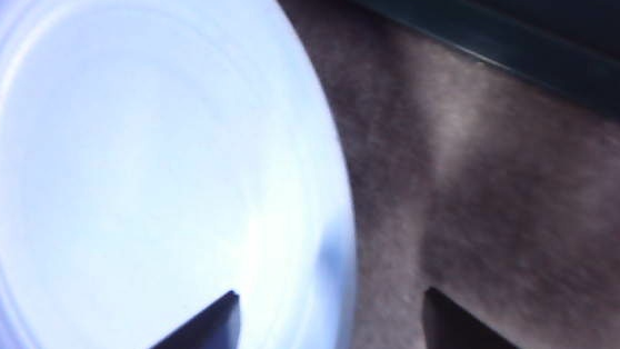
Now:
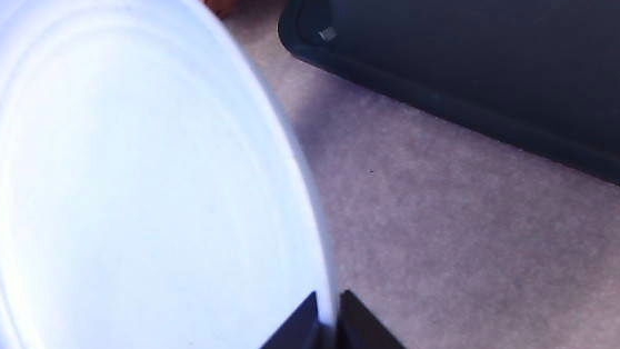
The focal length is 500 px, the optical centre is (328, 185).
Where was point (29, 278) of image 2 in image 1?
out of view
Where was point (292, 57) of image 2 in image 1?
out of view
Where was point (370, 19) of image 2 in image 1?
out of view
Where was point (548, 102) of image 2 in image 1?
out of view
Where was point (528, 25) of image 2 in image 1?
out of view
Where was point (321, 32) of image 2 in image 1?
out of view
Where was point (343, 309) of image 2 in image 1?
on the gripper
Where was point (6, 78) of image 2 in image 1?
out of view
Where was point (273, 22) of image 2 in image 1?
out of view
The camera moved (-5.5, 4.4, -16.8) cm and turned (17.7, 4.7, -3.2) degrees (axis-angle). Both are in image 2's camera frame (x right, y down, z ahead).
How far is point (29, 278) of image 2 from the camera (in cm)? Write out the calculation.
Same point in image 1: out of view, so can't triangulate
Estimated depth ≈ 20.9 cm
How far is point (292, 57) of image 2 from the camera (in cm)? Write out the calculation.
Same point in image 1: out of view, so can't triangulate
Estimated depth ≈ 34.7 cm
